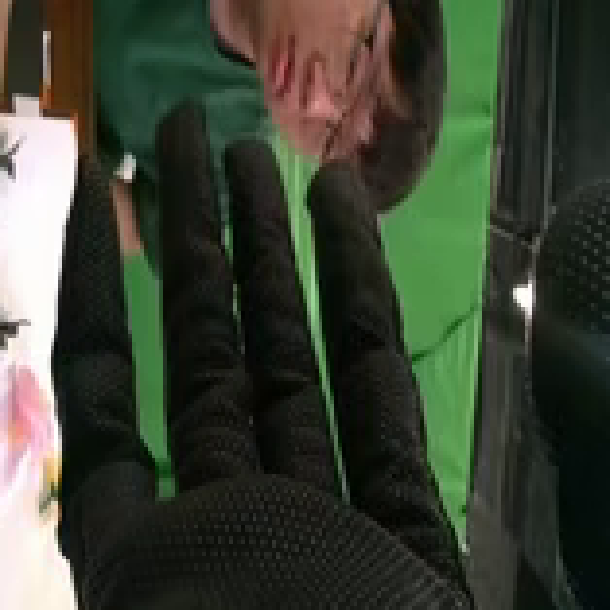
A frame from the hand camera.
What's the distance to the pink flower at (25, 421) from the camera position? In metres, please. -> About 0.3 metres
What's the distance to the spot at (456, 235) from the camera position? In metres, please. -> About 1.4 metres
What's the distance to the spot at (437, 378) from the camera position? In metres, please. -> About 1.5 metres
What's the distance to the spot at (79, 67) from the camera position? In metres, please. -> About 0.4 metres
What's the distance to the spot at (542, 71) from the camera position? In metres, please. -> About 2.3 metres
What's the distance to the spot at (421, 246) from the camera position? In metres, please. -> About 1.4 metres
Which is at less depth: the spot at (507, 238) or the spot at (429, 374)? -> The spot at (429, 374)
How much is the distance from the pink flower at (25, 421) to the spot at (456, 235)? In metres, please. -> About 1.3 metres
